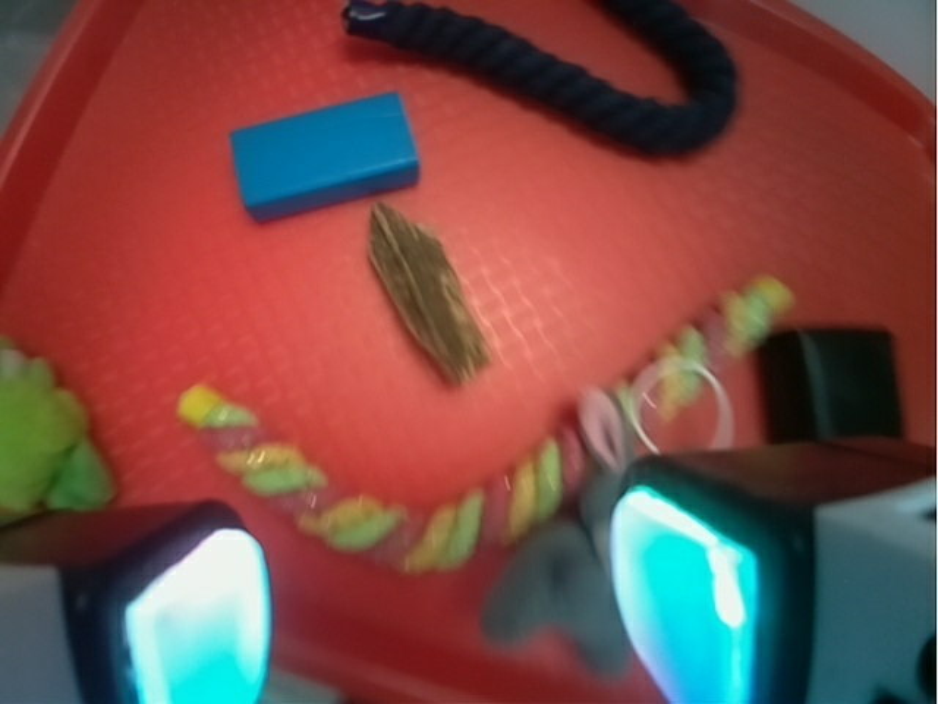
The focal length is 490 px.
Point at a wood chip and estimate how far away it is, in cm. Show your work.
Position in the image: (408, 257)
Edges: (382, 205), (469, 379)
Apparent size = sqrt((469 - 382)^2 + (379 - 205)^2) = 195 px
Real size: about 6.6 cm
Distance = focal length * real size / apparent size = 490 * 6.6 / 195 = 16.6 cm
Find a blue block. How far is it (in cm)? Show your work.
Position in the image: (349, 150)
Edges: (237, 178), (411, 135)
Apparent size = sqrt((411 - 237)^2 + (178 - 135)^2) = 179 px
Real size: about 6.1 cm
Distance = focal length * real size / apparent size = 490 * 6.1 / 179 = 16.7 cm
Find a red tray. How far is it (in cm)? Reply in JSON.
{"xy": [141, 279], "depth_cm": 16.5}
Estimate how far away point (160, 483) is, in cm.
15.8
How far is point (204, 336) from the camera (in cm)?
16.5
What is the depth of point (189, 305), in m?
0.17
